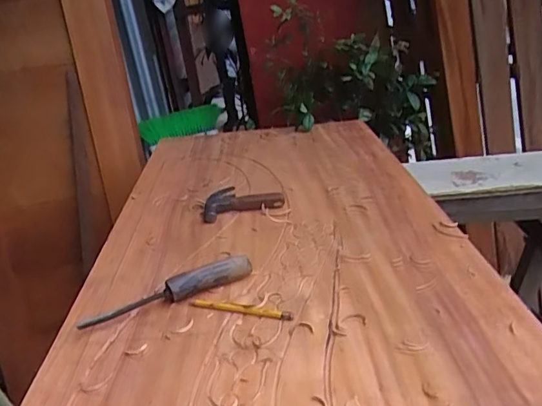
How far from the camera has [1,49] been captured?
1.464 meters

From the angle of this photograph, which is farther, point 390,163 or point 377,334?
point 390,163

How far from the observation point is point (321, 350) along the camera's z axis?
0.586m

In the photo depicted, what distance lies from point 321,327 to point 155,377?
0.203m

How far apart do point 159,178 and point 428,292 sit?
25.54 inches

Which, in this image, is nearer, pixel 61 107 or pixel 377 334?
pixel 377 334

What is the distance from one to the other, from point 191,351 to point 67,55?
45.82 inches

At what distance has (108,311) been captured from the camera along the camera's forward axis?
2.209 feet

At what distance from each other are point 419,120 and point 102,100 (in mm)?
967

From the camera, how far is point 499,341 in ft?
1.886

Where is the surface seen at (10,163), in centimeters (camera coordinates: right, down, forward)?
(-78.0, -11.9, 152.0)

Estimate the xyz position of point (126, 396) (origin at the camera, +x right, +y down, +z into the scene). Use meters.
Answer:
(-0.154, 0.206, 0.540)

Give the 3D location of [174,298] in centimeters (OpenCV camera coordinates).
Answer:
(-13.0, 12.9, 68.8)

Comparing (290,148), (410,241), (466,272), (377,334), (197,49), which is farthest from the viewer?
(197,49)

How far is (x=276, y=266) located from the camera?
30.14 inches

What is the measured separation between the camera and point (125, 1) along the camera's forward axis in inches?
63.51

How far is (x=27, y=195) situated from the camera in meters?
1.536

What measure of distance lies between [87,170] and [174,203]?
675mm

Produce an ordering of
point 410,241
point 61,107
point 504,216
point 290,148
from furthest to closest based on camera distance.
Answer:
point 61,107 > point 290,148 > point 504,216 > point 410,241

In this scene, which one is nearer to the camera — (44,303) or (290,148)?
(290,148)

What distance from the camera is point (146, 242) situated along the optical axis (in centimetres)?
86.5

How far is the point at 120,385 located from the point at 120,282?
0.214 meters

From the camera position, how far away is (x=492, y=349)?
566 mm
